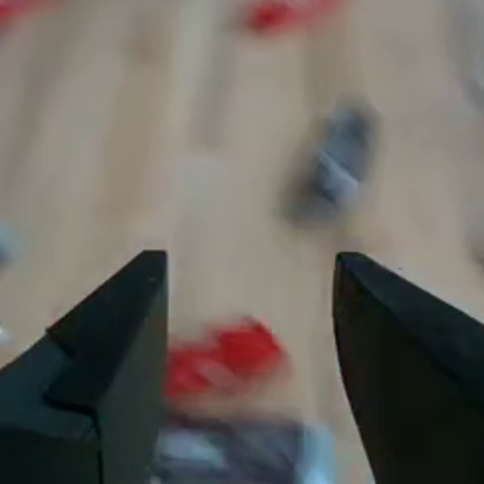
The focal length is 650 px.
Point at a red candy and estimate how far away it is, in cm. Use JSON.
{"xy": [229, 360], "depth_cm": 28.2}
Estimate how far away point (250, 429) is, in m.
0.260
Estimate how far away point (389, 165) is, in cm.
36.7
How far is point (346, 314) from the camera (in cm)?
9.9
